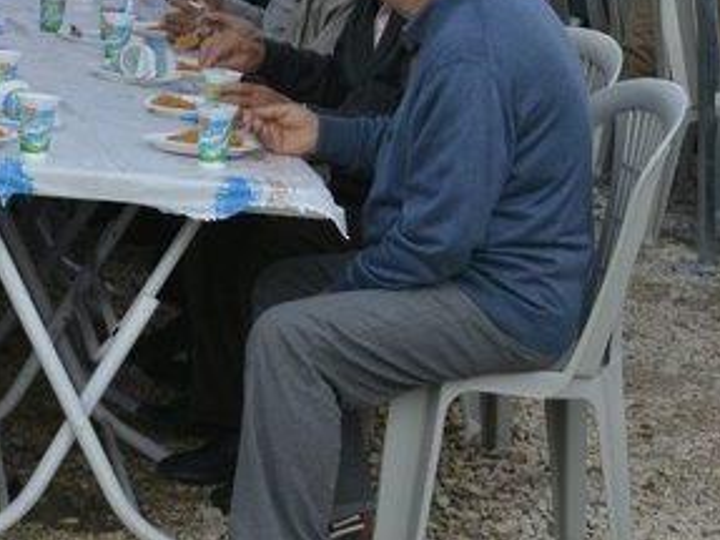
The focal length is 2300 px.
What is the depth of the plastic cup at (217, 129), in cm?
413.3
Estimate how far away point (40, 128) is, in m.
4.098
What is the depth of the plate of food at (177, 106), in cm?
463.5
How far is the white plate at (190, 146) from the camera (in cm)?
424.8
